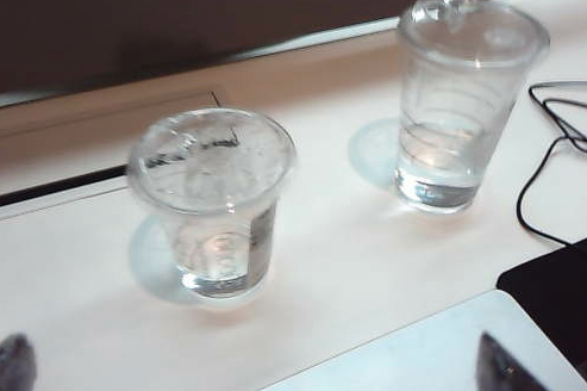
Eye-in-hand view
1. Which of the similar short cup at pixel (x=210, y=168) or the taller cup at pixel (x=472, y=48) leaves more empty space between itself and the top of the image?
the similar short cup
2. Sideways bump of the similar short cup at pixel (x=210, y=168) with the gripper: trailing edge is left or right, camera view?
right
3. A lid slides in horizontally and hides the similar short cup at pixel (x=210, y=168) only after hiding the taller cup at pixel (x=472, y=48). From which side of the image does it enter: right or left?
right
